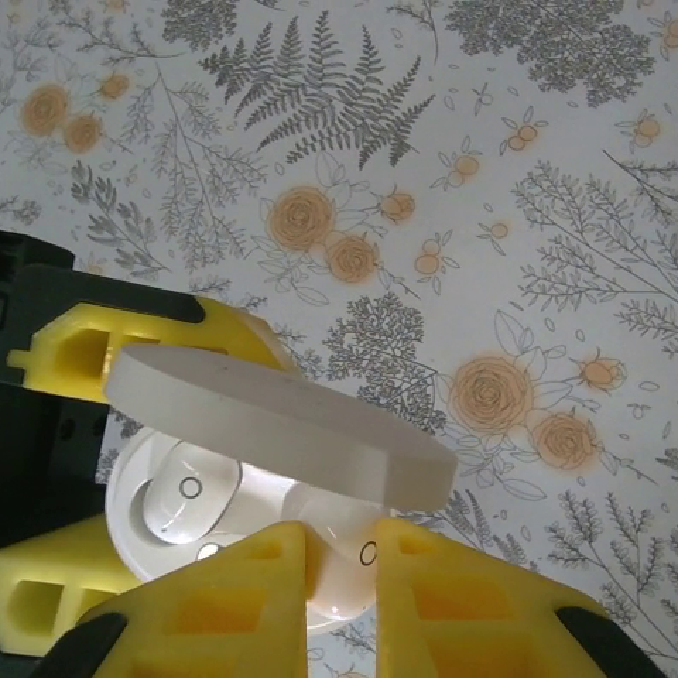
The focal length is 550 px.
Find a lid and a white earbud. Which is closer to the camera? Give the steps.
Lid: at (250, 413), depth ≈ 7.4 cm
White earbud: at (194, 483), depth ≈ 10.5 cm
Depths: 7.4 < 10.5
Closer: lid
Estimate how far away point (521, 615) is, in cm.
6.2
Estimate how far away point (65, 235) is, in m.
0.364
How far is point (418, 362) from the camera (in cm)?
29.5
